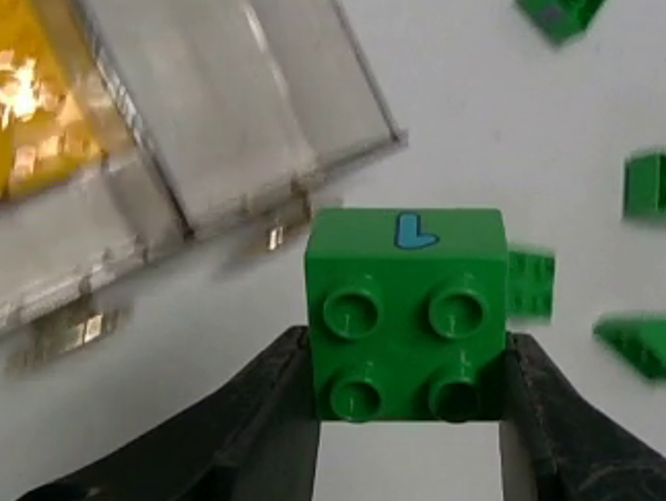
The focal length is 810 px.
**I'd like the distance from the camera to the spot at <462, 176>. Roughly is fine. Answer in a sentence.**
The spot at <462, 176> lies at roughly 36 cm from the camera.

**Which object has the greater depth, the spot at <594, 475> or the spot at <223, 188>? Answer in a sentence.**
Comparing the spot at <223, 188> and the spot at <594, 475>, the more distant object is the spot at <223, 188>.

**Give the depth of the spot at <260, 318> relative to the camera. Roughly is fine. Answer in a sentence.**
Measured from the camera, the spot at <260, 318> is 32 cm away.

